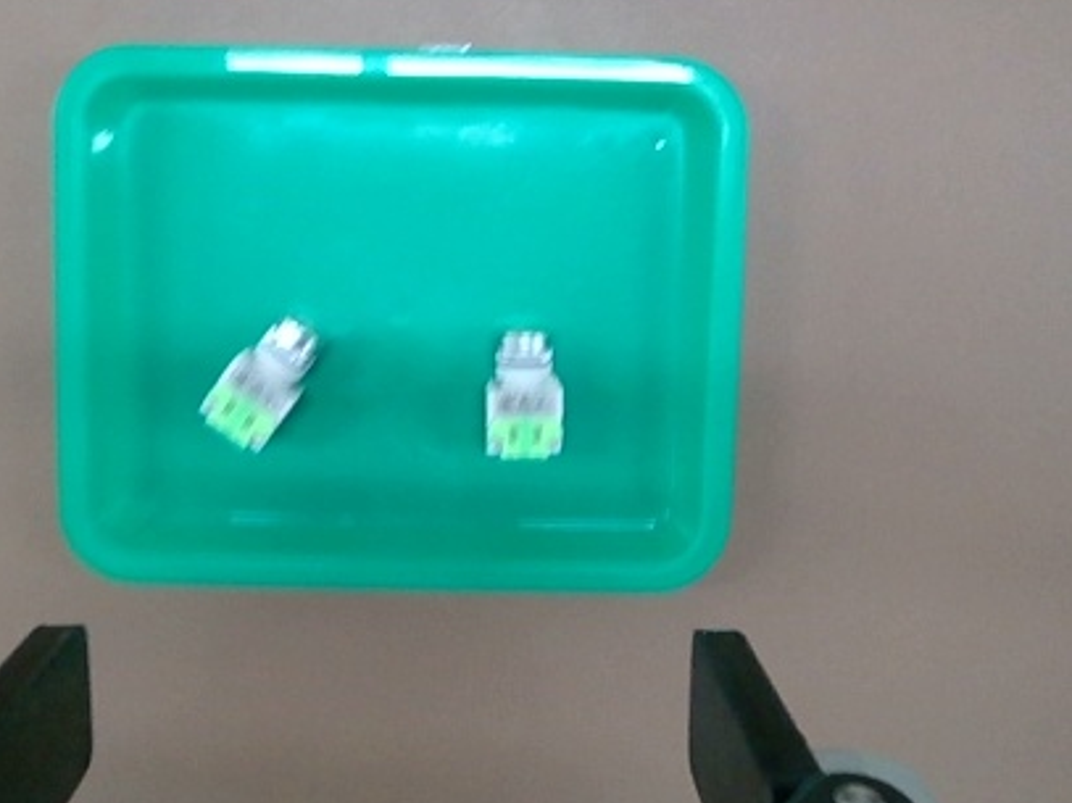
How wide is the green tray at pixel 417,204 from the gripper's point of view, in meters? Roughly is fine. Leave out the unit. 0.33
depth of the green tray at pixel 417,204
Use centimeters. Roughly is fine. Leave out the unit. 52
